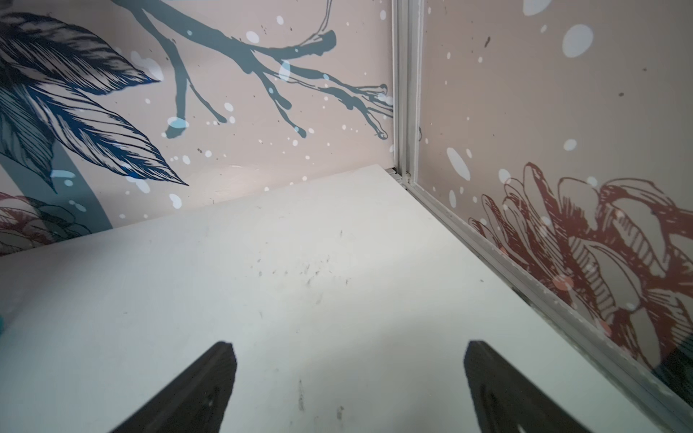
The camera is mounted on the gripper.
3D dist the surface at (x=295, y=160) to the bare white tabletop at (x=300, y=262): 26.0 cm
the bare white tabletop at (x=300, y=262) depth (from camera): 31.1 cm
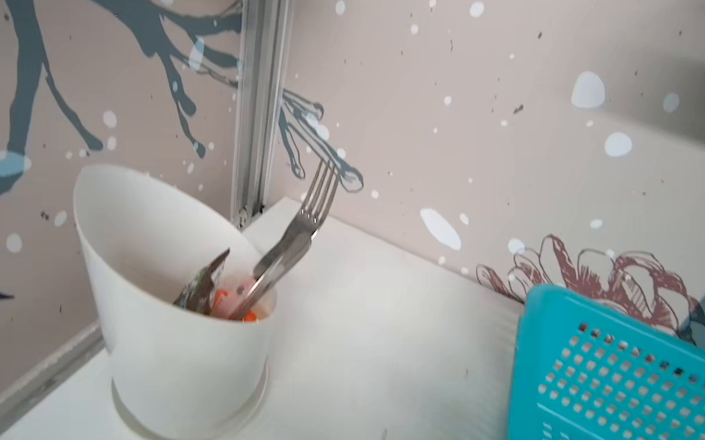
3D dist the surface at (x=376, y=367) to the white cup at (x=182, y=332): 22.0 cm
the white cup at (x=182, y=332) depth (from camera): 19.8 cm
